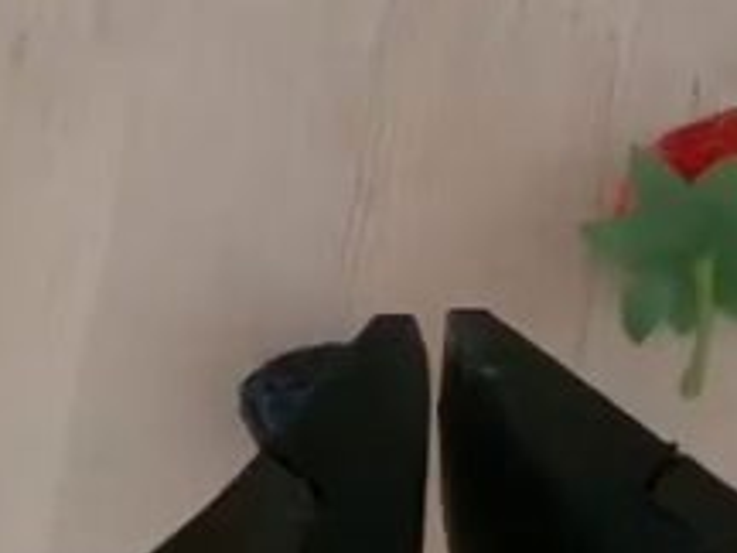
Nearer to camera: the spot at (x=366, y=380), or the spot at (x=520, y=206)?

The spot at (x=366, y=380)

What's the depth to the spot at (x=288, y=93)?

20.6 centimetres

How far from the spot at (x=366, y=380) is the spot at (x=104, y=489)?

13.2 centimetres

Let me check the distance from the spot at (x=325, y=100) to the spot at (x=649, y=380).

7.7 centimetres

I want to know how far the spot at (x=325, y=100) is from the camera.

20.5 centimetres

Tell me how far it is between the spot at (x=520, y=206) and the spot at (x=100, y=483).

9.2 centimetres

